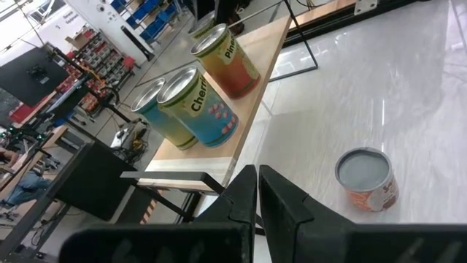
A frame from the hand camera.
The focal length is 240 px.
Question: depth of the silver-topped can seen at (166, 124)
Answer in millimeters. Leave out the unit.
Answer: 351

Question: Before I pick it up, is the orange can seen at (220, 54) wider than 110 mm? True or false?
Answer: false

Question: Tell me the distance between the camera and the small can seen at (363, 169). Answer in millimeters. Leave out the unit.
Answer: 289

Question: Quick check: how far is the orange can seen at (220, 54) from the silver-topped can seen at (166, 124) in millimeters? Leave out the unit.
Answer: 128

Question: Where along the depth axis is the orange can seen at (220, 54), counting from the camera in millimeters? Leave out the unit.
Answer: 332

